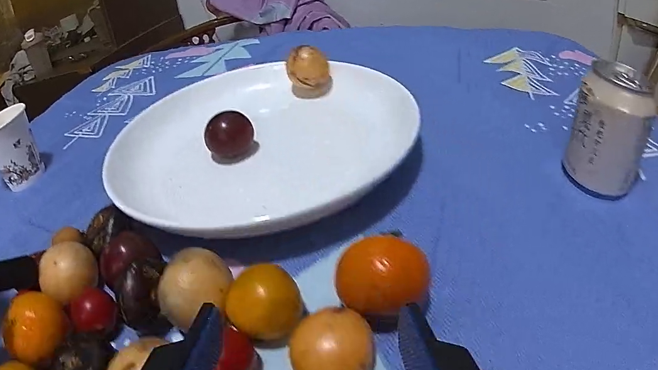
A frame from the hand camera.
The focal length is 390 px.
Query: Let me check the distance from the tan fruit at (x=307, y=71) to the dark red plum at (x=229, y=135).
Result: 11.0 cm
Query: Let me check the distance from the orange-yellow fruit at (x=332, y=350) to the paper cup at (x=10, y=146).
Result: 39.2 cm
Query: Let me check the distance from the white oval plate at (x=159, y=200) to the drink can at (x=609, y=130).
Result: 32.6 cm
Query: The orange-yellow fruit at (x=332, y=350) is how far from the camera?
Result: 15.5 cm
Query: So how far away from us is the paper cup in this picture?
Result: 31.8 cm
